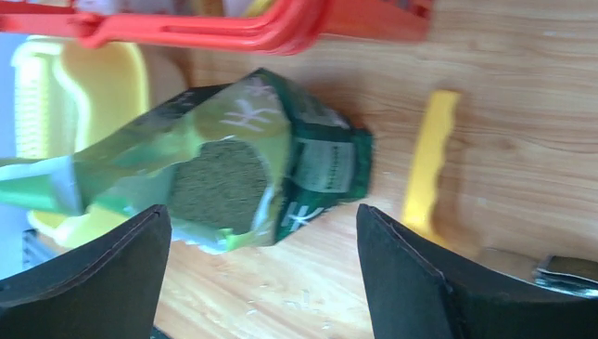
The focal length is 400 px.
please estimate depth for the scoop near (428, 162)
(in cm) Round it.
33 centimeters
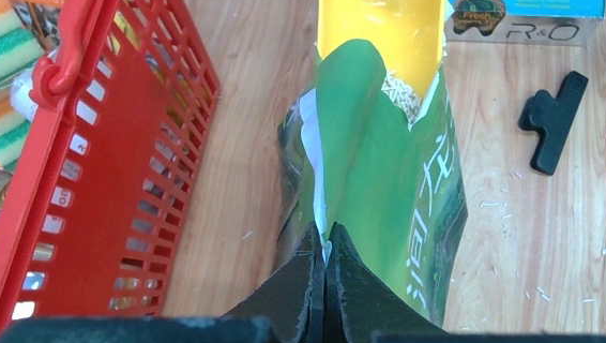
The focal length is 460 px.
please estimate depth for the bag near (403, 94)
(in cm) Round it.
20 centimeters
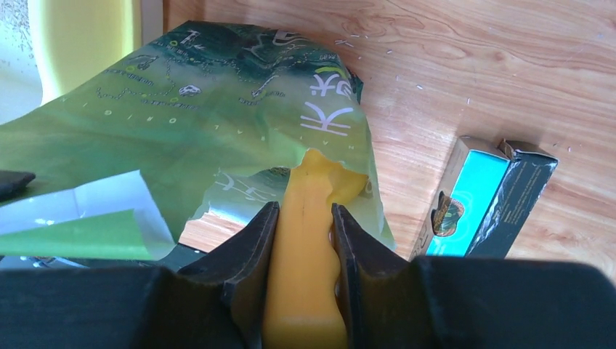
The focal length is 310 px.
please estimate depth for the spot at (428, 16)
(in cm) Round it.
31 centimeters
